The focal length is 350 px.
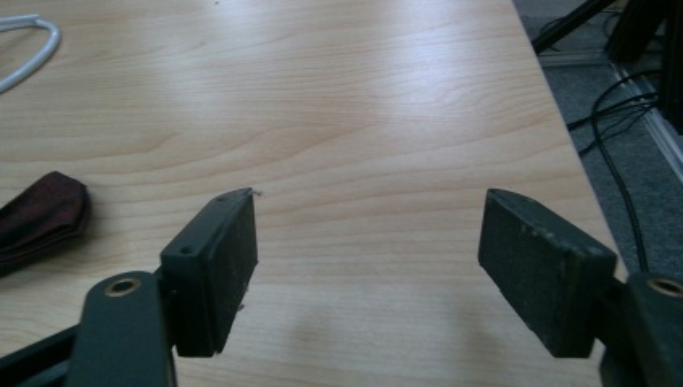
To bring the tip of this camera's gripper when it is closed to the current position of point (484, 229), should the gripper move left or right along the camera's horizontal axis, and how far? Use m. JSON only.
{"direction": "right", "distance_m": 0.031}

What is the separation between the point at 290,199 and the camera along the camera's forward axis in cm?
15.8

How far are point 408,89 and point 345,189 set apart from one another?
0.243 ft

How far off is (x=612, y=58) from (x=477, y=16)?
131.1cm

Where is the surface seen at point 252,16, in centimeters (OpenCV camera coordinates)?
(-6.9, -13.6, 26.9)

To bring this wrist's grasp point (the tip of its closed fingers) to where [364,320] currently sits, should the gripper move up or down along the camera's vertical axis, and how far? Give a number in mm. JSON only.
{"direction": "down", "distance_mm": 38}

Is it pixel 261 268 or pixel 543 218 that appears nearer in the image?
pixel 543 218

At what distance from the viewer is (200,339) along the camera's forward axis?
0.230 ft

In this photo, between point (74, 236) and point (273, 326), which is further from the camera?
point (74, 236)

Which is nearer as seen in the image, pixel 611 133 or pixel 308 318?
pixel 308 318

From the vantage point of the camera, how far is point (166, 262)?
0.067 m

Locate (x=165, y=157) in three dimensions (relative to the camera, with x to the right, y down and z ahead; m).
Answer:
(-0.093, -0.019, 0.186)

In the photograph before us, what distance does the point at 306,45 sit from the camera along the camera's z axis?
233 mm

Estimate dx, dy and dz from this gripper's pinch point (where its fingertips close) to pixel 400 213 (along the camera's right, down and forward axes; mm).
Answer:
(16, 2, 33)

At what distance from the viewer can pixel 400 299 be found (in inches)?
4.91

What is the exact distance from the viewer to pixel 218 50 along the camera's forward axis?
0.245 m

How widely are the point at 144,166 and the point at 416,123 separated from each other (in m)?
0.143

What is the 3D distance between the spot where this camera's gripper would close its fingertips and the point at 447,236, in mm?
42

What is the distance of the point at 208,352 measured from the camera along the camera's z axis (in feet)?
0.233

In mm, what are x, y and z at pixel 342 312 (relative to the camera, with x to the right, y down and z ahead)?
(1, 42, 125)

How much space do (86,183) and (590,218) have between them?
23.5 centimetres

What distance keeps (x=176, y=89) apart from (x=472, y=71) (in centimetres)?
18.0

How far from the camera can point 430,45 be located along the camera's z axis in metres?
0.214

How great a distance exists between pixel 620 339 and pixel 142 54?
0.306 m

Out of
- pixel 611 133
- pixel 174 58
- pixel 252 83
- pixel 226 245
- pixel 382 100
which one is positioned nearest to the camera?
pixel 226 245

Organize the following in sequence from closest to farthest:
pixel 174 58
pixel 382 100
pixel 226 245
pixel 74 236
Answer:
pixel 226 245 < pixel 74 236 < pixel 382 100 < pixel 174 58

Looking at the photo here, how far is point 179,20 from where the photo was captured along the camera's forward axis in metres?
0.284
